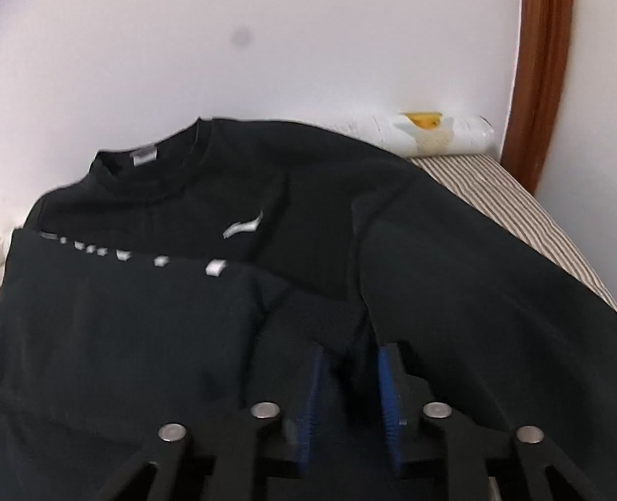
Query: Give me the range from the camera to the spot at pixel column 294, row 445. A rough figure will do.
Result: 70 millimetres
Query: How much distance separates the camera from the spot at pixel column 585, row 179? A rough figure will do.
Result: 298 millimetres
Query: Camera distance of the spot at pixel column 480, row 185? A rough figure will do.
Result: 311 millimetres
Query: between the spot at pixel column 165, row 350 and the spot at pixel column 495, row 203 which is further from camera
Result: the spot at pixel column 495, row 203
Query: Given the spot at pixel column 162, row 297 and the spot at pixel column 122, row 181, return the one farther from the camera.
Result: the spot at pixel column 122, row 181
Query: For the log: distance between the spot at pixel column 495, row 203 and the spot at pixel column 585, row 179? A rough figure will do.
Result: 202 millimetres
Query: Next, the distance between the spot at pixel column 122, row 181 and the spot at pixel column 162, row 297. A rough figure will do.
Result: 199 millimetres
